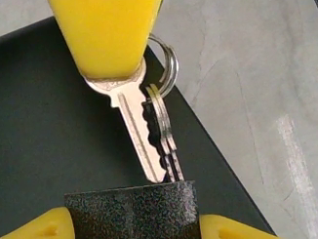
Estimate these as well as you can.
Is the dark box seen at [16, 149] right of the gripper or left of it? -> left
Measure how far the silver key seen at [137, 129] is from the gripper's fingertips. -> 26 millimeters
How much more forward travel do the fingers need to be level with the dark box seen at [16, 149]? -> 32 millimeters
